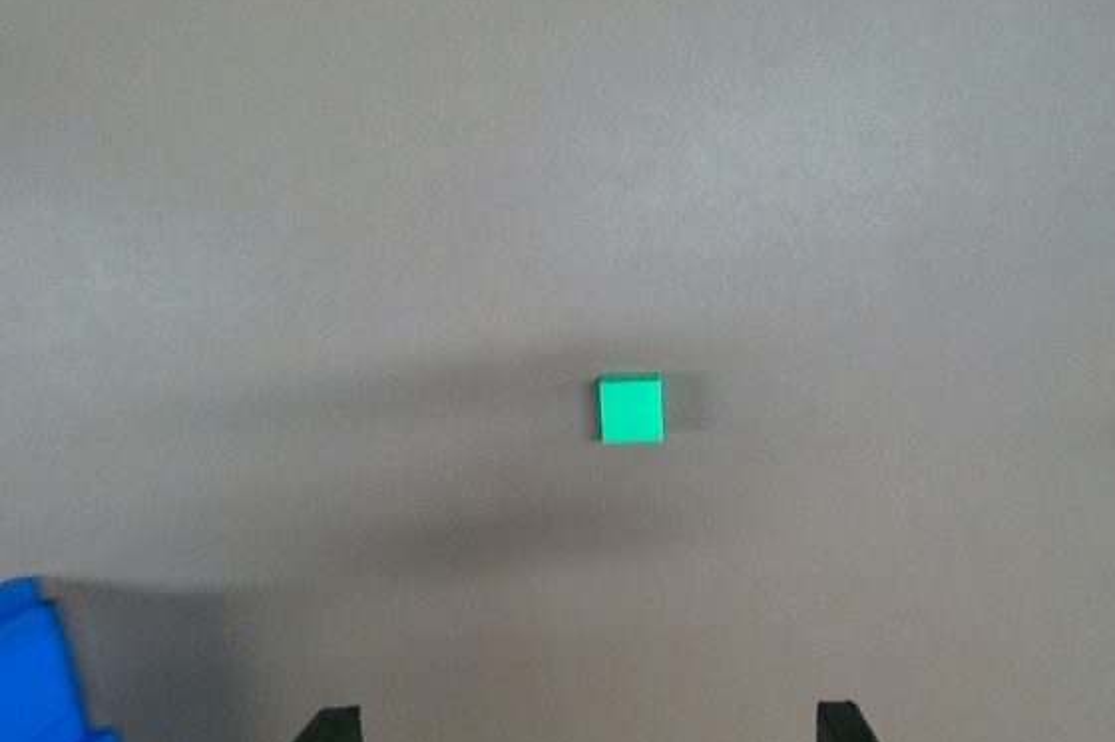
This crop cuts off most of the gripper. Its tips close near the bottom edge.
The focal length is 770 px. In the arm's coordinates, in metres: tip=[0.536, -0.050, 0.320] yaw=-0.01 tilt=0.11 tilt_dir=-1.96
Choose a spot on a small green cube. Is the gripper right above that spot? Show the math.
Small green cube: pixel (630, 398)
Going straight down, the gripper lands at: (637, 433)
Error right in the image ≈ -0.004 m
Error up in the image ≈ 0.020 m
Image right, in the arm's axes = (cos(yaw), sin(yaw)) = (cos(-0.01), sin(-0.01)) = (1.000, -0.010)
Image up, in the arm's axes = (-sin(yaw), cos(yaw)) = (0.010, 1.000)
Move = error right · image right + error up · image up = -0.004 · (1.000, -0.010) + 0.020 · (0.010, 1.000) = (-0.004, 0.020) m
New position = tip + move = (0.536, -0.050) + (-0.004, 0.020) = (0.532, -0.030) m
Length of the move = √((-0.004)² + 0.020²) = 0.02040 m
Lined up (within 0.02 m)? 0.02040 ≥ 0.02, so no
